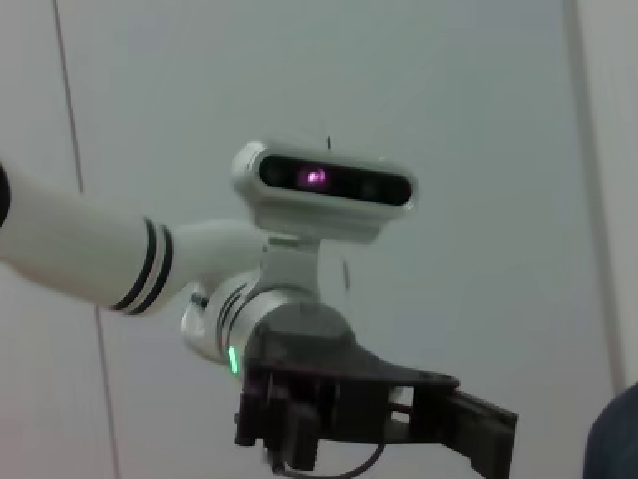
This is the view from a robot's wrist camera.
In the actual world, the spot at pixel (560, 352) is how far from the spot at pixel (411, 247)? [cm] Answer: roughly 25 cm
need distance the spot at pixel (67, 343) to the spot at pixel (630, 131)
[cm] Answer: roughly 83 cm
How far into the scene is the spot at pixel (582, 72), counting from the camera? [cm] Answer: roughly 135 cm
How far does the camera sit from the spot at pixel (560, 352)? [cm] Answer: roughly 140 cm
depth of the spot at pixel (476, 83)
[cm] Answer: roughly 138 cm
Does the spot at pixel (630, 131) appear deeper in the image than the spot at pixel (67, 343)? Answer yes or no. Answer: no
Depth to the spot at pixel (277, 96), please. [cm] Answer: roughly 140 cm
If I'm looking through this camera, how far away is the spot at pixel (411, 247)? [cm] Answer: roughly 141 cm
